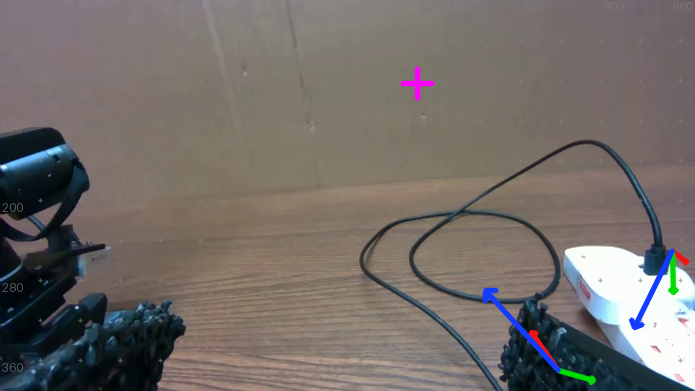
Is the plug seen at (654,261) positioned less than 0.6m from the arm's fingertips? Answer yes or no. yes
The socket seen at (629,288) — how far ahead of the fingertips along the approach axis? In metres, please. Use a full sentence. The forward distance from the fingertips along the gripper's axis to the socket seen at (629,288) is 0.137m.
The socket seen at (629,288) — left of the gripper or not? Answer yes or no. no
